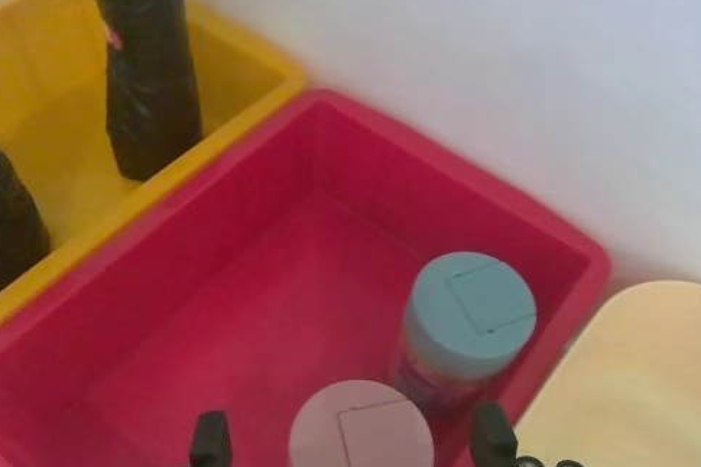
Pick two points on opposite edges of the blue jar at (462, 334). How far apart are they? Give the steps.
Actual size ≈ 4.6 cm
Opposite edges: (412, 292), (504, 369)
Size in pixels = √((504 - 412)² + (369 - 292)²) = 120 px
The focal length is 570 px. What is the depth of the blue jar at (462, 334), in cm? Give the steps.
Depth = focal length · actual size / size in pixels = 570 · 4.6 / 120 = 21.9 cm
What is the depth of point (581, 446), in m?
0.282
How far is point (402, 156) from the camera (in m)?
0.288
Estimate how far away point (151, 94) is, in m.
0.295
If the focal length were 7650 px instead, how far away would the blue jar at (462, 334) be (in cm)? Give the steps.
Depth = focal length · actual size / size in pixels = 7650 · 4.6 / 120 = 293.2 cm
